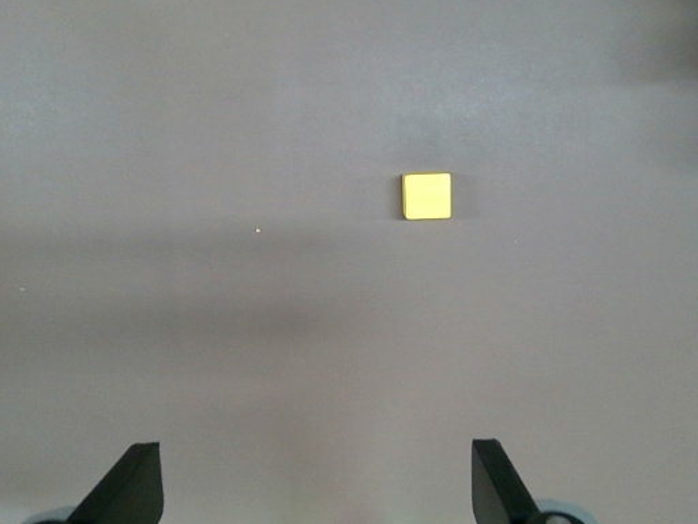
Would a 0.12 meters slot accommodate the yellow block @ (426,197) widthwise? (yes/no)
Yes
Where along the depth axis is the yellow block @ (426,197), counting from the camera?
58.3 centimeters
